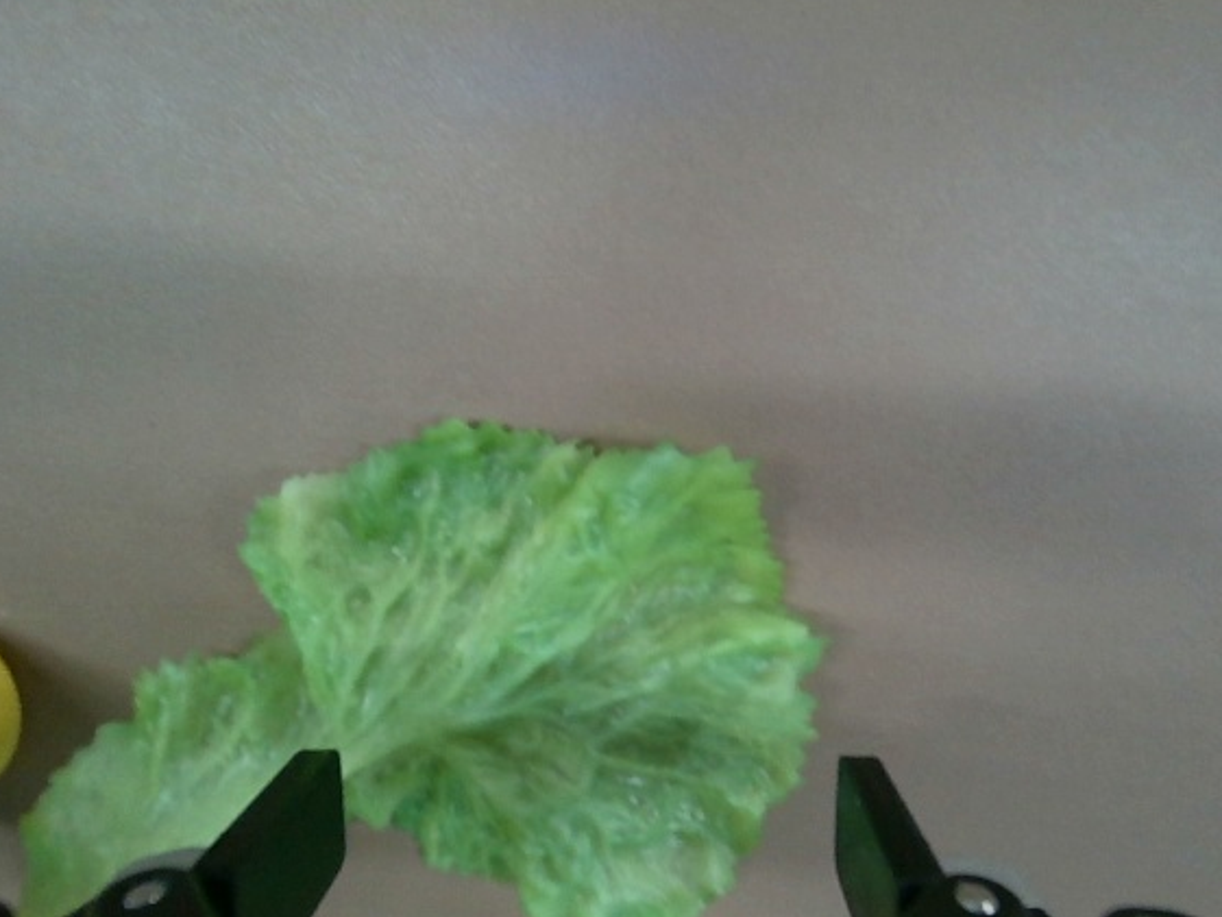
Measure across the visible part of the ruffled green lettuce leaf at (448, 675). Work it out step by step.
True size ≈ 13.6 cm
Edges: (142, 673), (806, 678)
Apparent size = √((806 - 142)² + (678 - 673)²) = 664 px
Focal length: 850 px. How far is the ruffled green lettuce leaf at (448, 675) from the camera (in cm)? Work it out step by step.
Distance = focal length × true size / apparent size = 850 × 13.6 / 664 = 17.4 cm
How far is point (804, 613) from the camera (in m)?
0.183
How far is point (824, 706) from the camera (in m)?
0.188
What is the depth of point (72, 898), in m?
0.159
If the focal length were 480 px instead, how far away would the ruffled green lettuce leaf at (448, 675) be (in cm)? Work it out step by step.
Distance = focal length × true size / apparent size = 480 × 13.6 / 664 = 9.8 cm
